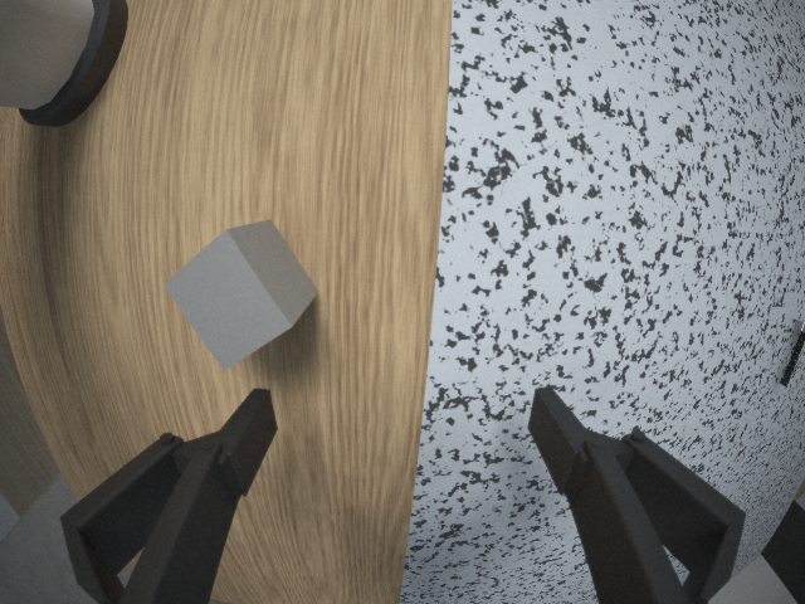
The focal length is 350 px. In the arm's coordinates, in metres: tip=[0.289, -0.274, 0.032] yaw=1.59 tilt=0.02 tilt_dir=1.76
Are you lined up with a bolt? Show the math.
Bolt: pixel (796, 351)
Spot straight below the gripper: (400, 363)
Error right in the picture ≈ 0.330 m
Error up in the picture ≈ -0.014 m, after correcting for the viewing angle (in raw pixels, the point is above the landing spot)
Picture right, in the arm's axes = (cos(yaw), sin(yaw)) = (cos(1.59), sin(1.59)) = (-0.019, 1.000)
Picture up, in the arm's axes = (-sin(yaw), cos(yaw)) = (-1.000, -0.019)
Move = error right × picture right + error up × picture up = 0.330 × (-0.019, 1.000) + (-0.014) × (-1.000, -0.019) = (0.008, 0.330) m
New position = tip + move = (0.289, -0.274) + (0.008, 0.330) = (0.297, 0.056) m
Distance to move = √(0.008² + 0.330²) = 0.330 m
Lined up (within 0.02 m)? 0.330 ≥ 0.02, so no
